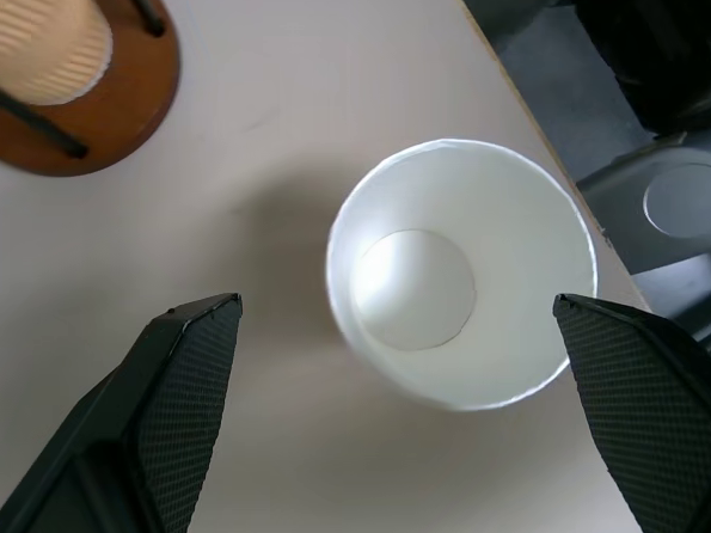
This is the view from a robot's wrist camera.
Operator: Check whether the distance from the camera to pixel <434, 231> exceeds 9 cm. True or false?
Robot: true
Operator: need distance the cup seen at <460, 289> to pixel <139, 145>
Reply in plain English.
Robot: It's about 16.4 cm.
Operator: Does the camera see pixel <155, 337> at a greater distance than pixel <469, 57>? True or false?
Robot: false
